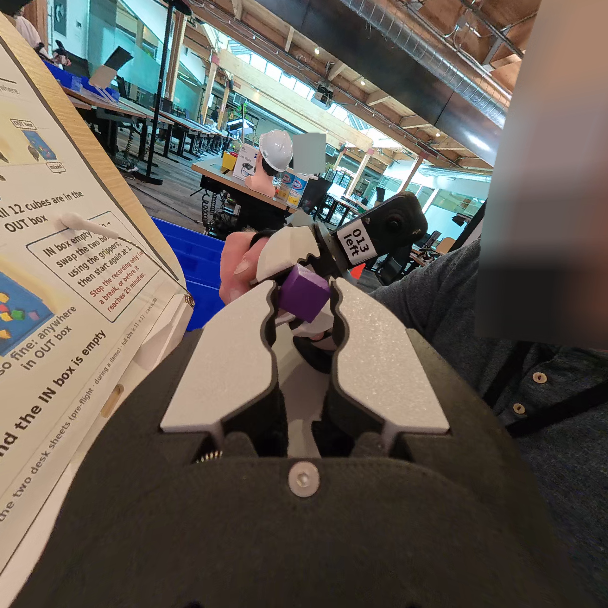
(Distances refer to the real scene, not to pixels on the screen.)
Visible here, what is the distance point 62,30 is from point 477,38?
23.173 ft

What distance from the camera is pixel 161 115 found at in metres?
4.225

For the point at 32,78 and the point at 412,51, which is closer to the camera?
the point at 32,78

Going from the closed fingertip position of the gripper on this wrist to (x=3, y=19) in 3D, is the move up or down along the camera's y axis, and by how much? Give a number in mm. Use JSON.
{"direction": "up", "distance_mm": 170}

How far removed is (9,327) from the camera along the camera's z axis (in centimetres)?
10.4

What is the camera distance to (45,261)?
0.424 feet

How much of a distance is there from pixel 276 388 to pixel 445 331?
0.400m

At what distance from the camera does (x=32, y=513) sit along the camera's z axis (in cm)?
8.7

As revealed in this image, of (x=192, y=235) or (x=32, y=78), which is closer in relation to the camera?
(x=32, y=78)

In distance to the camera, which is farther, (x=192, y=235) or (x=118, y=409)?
(x=192, y=235)

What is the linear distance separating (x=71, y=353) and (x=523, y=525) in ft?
0.558

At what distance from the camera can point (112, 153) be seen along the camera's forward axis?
3346 millimetres

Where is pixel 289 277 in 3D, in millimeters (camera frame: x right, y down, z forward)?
(-7, -14, 133)

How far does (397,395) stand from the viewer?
69mm

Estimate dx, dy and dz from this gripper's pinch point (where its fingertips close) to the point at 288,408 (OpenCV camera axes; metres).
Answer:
(-0.025, 0.170, 0.248)

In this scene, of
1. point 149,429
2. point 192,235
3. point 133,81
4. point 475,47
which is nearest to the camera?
point 149,429

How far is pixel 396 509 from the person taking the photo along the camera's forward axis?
0.045 meters

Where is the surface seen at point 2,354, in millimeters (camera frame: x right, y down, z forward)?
(-116, 20, 98)

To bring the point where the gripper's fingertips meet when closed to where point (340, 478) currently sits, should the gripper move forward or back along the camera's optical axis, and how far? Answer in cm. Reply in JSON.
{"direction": "back", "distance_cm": 9.4}

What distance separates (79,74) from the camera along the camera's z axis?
11.083 feet

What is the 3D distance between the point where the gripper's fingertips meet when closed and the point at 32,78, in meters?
0.225

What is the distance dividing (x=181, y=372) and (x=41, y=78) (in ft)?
0.809

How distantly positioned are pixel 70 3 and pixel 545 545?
845.6cm

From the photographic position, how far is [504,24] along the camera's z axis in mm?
2894

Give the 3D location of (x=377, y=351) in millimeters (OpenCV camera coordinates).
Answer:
(24, 15, 83)

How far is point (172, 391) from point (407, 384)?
6.5cm

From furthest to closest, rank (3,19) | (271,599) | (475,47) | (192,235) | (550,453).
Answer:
(475,47), (192,235), (550,453), (3,19), (271,599)
